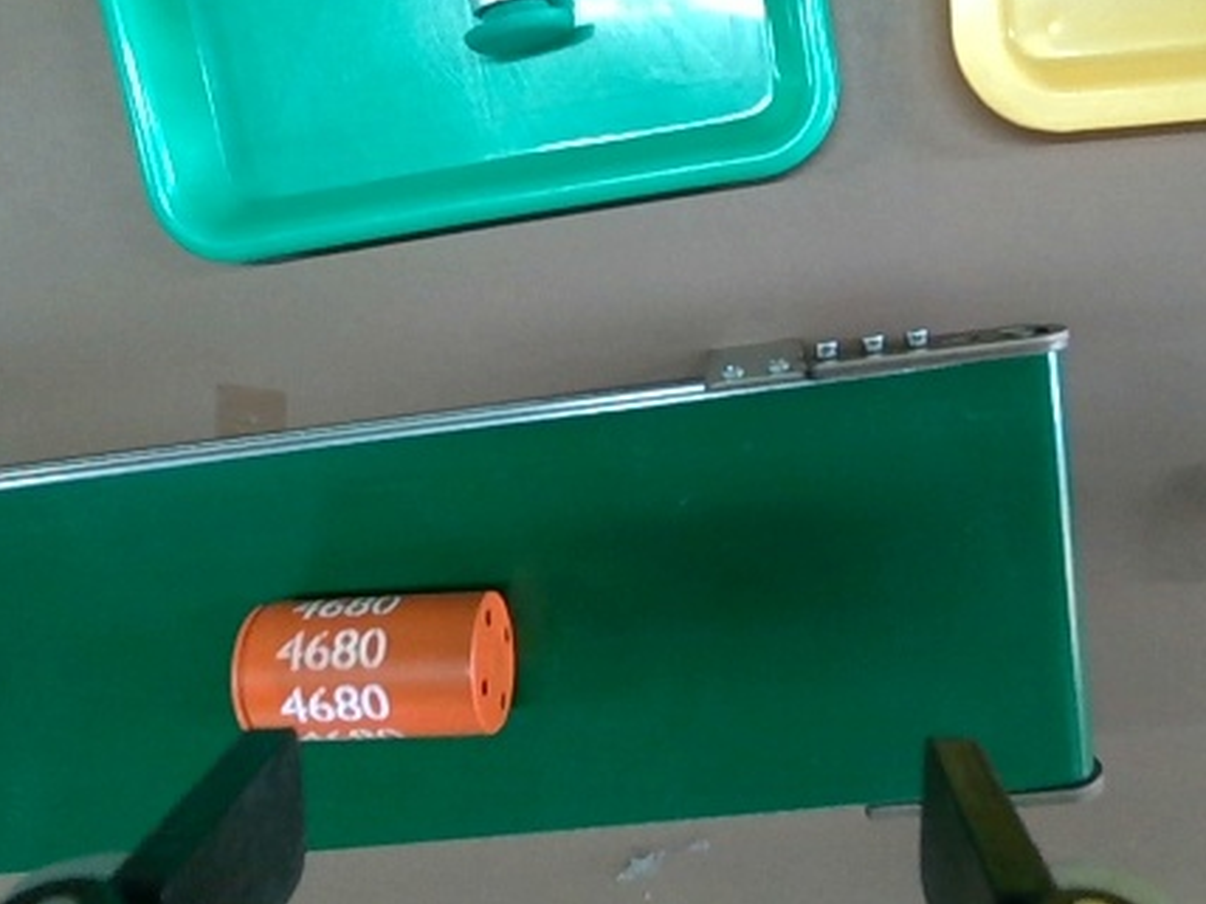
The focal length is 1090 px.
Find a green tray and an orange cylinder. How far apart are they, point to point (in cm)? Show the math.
Green tray: at (314, 111), depth ≈ 41.1 cm
Orange cylinder: at (345, 668), depth ≈ 35.1 cm
Difference in the image plane ≈ 19.7 cm
Depth difference = 41.1 - 35.1 = 6.0 cm
Straight-line distance = sqrt(difference in the image plane^2 + depth difference^2) = sqrt(19.7^2 + 6.0^2) = 20.6 cm
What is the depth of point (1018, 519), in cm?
35.1
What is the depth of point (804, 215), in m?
0.403
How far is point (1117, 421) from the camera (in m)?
0.410
